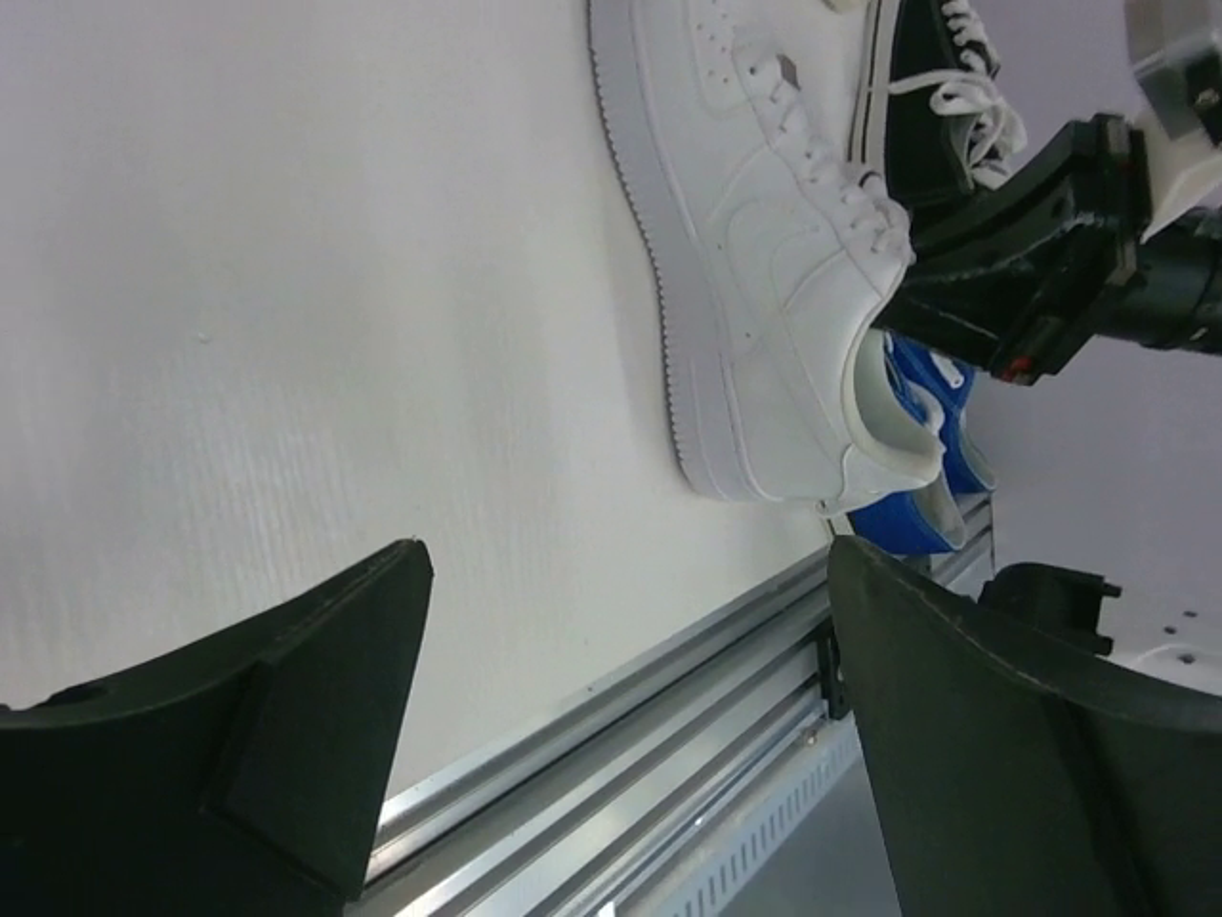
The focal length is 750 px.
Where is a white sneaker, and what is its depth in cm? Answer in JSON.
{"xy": [778, 247], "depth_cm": 31.6}
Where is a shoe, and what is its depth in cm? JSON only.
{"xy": [936, 125], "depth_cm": 52.2}
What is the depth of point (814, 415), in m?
0.318
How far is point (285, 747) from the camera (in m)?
0.088
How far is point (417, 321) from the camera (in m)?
0.270
